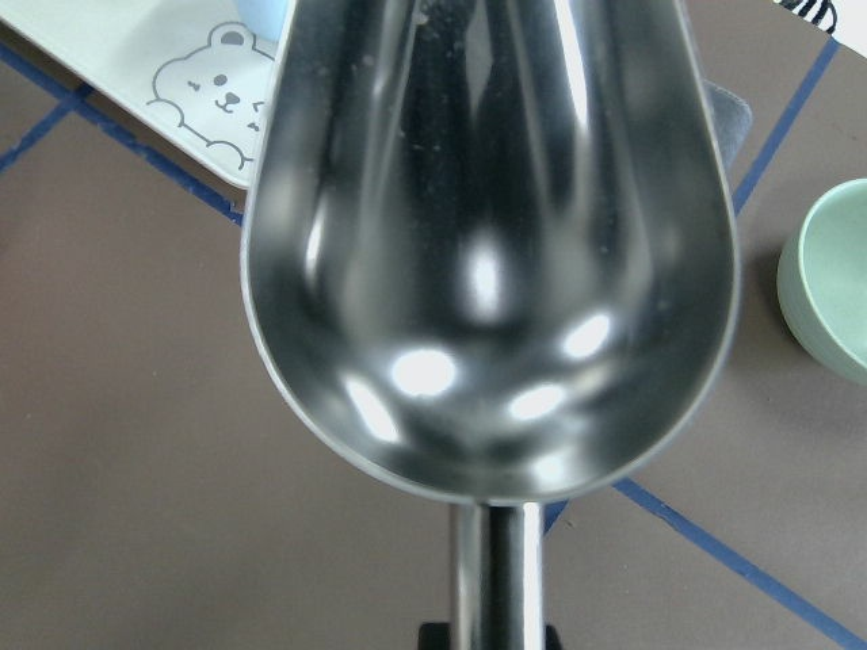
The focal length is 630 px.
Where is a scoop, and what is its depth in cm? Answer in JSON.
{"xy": [489, 264], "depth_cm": 15.2}
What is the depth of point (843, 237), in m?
0.407
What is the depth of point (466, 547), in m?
0.115
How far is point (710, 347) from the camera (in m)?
0.144
